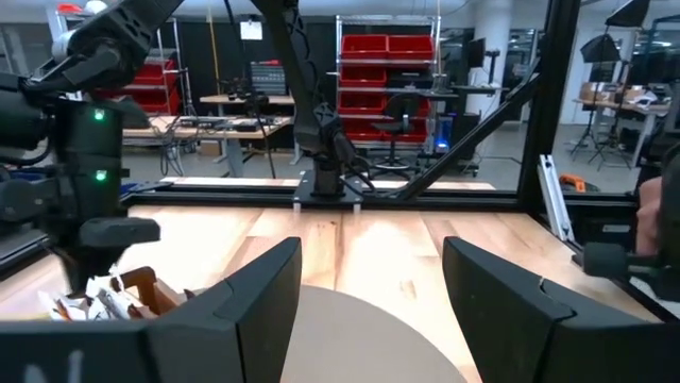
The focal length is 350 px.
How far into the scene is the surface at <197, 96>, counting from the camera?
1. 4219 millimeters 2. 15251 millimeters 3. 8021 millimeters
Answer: 1
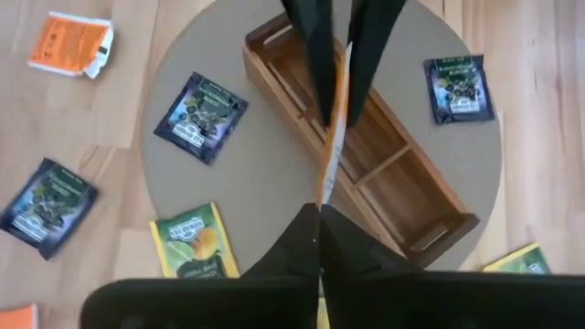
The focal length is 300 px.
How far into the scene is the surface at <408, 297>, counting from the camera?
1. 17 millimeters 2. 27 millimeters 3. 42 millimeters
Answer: 3
